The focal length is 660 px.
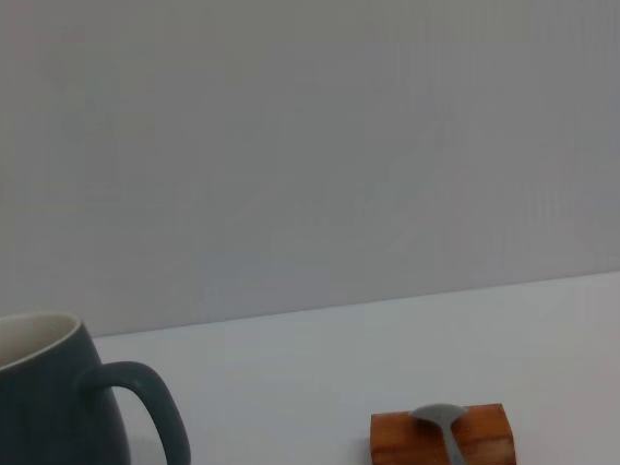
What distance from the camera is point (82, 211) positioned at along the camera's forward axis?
510 mm

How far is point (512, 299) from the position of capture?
479 mm

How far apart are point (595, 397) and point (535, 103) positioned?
0.727ft

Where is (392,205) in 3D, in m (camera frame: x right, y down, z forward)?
(0.062, -0.020, 0.496)

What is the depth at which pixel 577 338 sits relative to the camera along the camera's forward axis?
0.40 meters

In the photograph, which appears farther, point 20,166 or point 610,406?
point 20,166

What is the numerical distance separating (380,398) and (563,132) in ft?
0.79

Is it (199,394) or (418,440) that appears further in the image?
(199,394)

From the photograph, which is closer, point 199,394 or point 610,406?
point 610,406

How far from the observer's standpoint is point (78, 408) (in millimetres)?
256

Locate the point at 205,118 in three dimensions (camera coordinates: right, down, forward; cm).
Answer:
(-7.6, -8.3, 48.2)

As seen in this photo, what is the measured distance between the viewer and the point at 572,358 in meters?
0.38

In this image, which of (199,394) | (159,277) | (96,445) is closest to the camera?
(96,445)

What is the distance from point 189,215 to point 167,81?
101 mm

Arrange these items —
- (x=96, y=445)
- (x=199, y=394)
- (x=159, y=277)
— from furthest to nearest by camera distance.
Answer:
(x=159, y=277), (x=199, y=394), (x=96, y=445)

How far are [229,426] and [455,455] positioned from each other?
0.14 meters

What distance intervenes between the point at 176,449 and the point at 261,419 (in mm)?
107

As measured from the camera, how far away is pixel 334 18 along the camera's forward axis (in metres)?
0.46

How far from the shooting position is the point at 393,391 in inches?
14.57

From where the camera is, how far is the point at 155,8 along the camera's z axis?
0.46 metres

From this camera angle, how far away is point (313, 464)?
31.0cm

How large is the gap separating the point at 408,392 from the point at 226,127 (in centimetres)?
23.3

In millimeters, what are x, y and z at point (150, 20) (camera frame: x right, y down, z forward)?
(-111, -148, 462)
